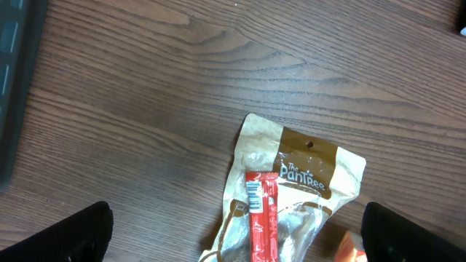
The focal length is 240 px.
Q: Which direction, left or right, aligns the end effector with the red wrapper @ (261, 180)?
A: right
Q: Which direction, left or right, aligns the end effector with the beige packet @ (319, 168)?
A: right
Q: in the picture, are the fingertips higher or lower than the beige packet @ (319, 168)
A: lower
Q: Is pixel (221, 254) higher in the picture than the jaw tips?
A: no
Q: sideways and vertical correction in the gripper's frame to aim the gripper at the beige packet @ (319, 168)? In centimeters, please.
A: right by 9.4cm, down by 7.7cm
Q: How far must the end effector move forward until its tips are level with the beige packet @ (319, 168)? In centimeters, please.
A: 14.4cm
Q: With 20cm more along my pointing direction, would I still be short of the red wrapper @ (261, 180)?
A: no
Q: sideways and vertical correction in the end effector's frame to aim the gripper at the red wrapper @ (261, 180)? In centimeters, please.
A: right by 2.9cm, down by 8.1cm
